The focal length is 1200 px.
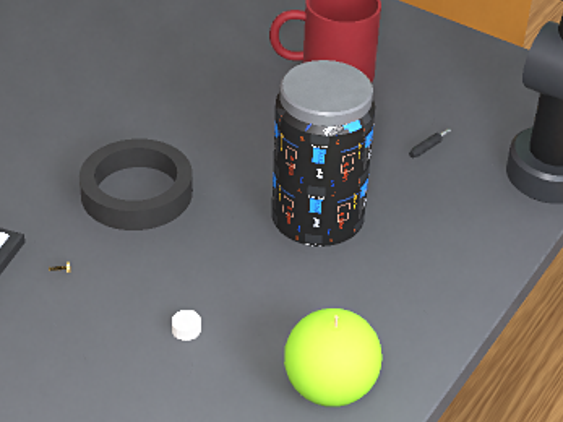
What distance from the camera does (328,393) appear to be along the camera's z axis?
3.004ft

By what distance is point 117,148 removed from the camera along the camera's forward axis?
3.759ft

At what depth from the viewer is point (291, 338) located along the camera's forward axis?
93.5 cm

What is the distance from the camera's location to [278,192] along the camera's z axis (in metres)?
1.067

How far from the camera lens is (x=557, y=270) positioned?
221.9 centimetres

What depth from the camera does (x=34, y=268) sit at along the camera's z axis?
3.472 ft

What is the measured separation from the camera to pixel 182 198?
110.5cm
